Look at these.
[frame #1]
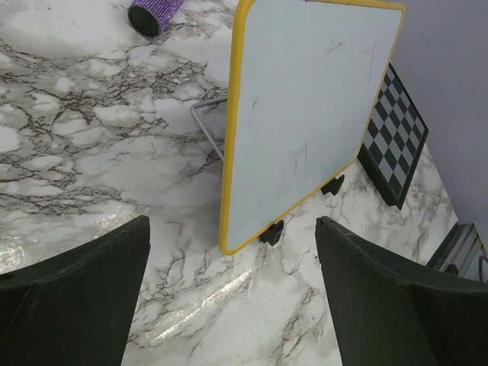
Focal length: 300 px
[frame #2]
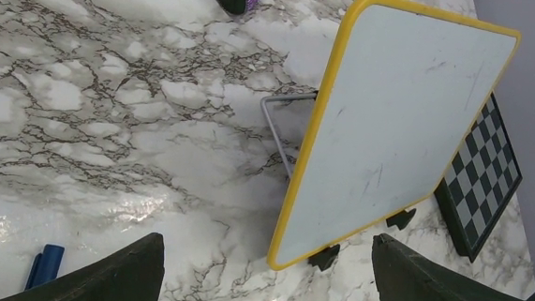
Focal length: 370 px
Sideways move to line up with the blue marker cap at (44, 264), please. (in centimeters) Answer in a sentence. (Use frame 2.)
Measured left/right from the fingertips, the blue marker cap at (44, 264) sits 13.9 cm to the left.

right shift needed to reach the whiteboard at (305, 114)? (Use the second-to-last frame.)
yep

